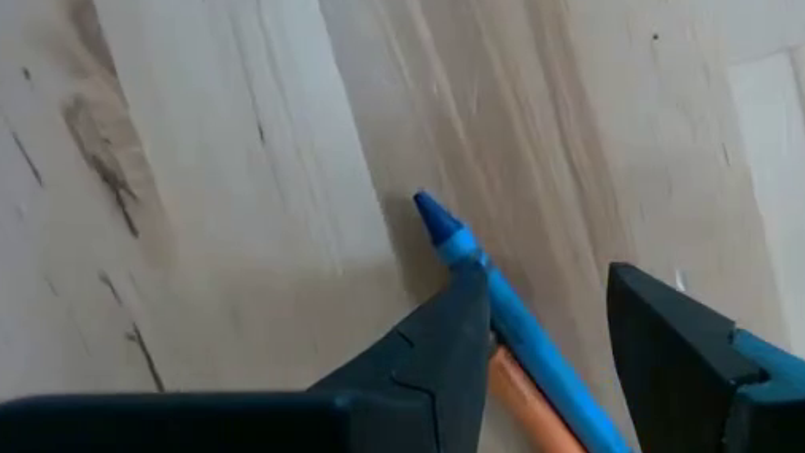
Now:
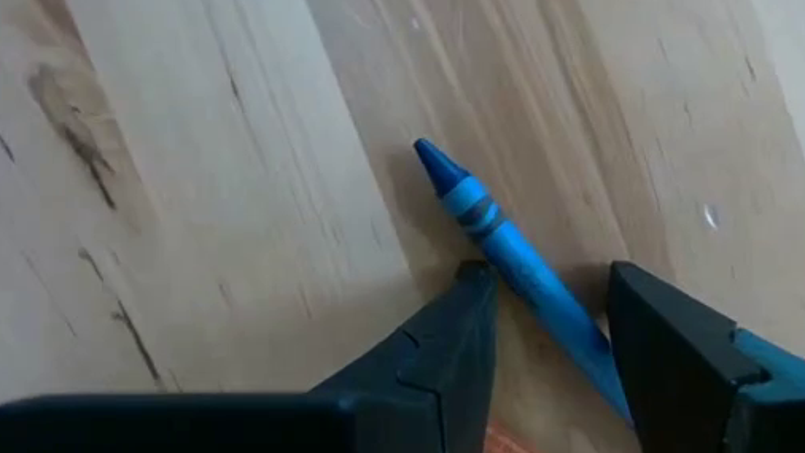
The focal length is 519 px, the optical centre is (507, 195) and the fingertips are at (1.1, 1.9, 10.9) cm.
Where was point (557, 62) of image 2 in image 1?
[558, 131]
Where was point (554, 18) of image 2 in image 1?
[559, 91]
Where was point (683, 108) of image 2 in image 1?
[665, 182]
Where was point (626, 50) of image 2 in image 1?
[621, 127]
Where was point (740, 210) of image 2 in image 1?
[707, 276]
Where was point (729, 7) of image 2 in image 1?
[713, 96]
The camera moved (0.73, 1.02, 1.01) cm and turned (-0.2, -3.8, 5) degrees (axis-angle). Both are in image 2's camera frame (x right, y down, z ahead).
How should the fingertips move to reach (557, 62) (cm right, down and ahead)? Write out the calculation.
Same point in image 1: (558, 131)
Lens distortion: small
Corrected for the turn = (558, 131) rotated by (0.2, 3.8, -5) degrees = (587, 123)
Shift in y = 123 − 62 = 61 px
Pixels from centre = 123 − 195 = -72 px
Depth = (focal length × move down − pixels from centre × move ahead) / shift = (519 × 1.02 − (-72) × 1.01) / 61 = (529.38 − (-72.72)) / 61 = 602.1 / 61 = 9.9 cm
Right of the camera = (x − centre x) × depth / focal length = (557 − 507) × 9.9 / 519 = 1.0 cm
Down from the camera = (y − centre y) × depth / focal length = (62 − 195) × 9.9 / 519 = -2.5 cm
From the fingertips = (right, down, depth) − fingertips = (1.0, -2.5, 9.9) − (1.1, 1.9, 10.9) = (-0.1, -4.4, -1.0) cm
Between the fingers? no
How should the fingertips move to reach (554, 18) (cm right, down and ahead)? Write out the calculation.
Same point in image 1: (559, 91)
Lens distortion: small
Corrected for the turn = (559, 91) rotated by (0.2, 3.8, -5) degrees = (585, 83)
Shift in y = 83 − 18 = 65 px
Pixels from centre = 83 − 195 = -112 px
Depth = (focal length × move down − pixels from centre × move ahead) / shift = (519 × 1.02 − (-112) × 1.01) / 65 = (529.38 − (-113.12)) / 65 = 642.5 / 65 = 9.9 cm
Right of the camera = (x − centre x) × depth / focal length = (554 − 507) × 9.9 / 519 = 0.9 cm
Down from the camera = (y − centre y) × depth / focal length = (18 − 195) × 9.9 / 519 = -3.4 cm
From the fingertips = (right, down, depth) − fingertips = (0.9, -3.4, 9.9) − (1.1, 1.9, 10.9) = (-0.2, -5.3, -1.0) cm
Between the fingers? no
